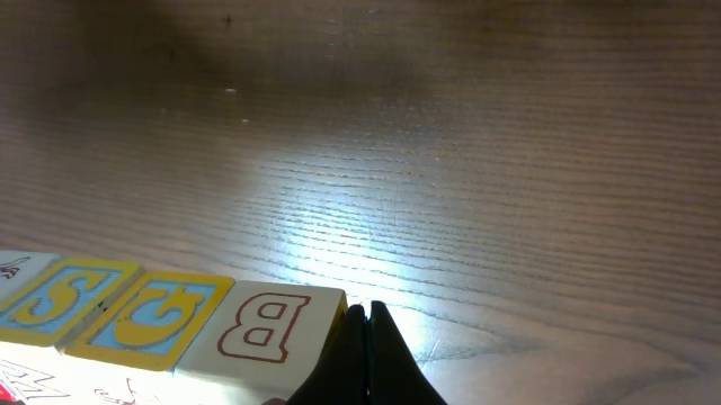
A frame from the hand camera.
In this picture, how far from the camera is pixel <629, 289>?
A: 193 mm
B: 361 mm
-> A
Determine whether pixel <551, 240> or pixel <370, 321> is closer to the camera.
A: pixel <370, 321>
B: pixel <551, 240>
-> A
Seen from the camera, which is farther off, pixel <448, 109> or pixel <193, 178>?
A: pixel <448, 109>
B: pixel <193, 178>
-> B
